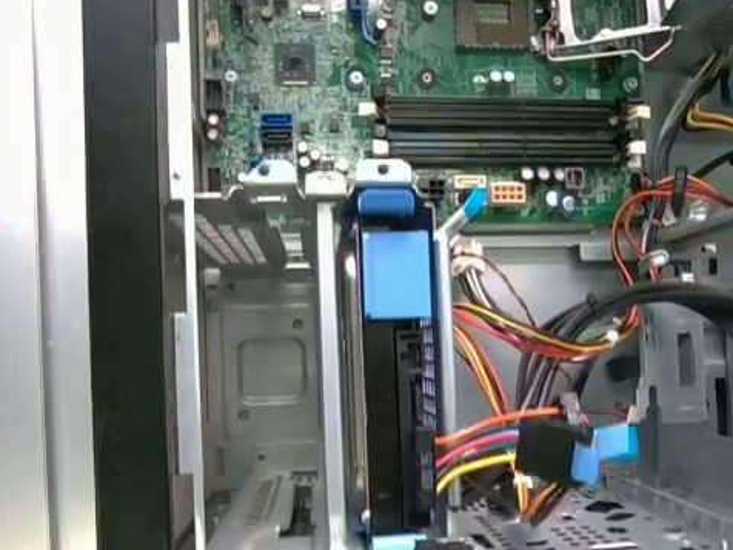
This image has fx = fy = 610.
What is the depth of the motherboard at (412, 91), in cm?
34.8
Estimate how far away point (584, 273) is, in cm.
36.5
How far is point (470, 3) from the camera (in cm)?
34.7
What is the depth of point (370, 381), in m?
0.195
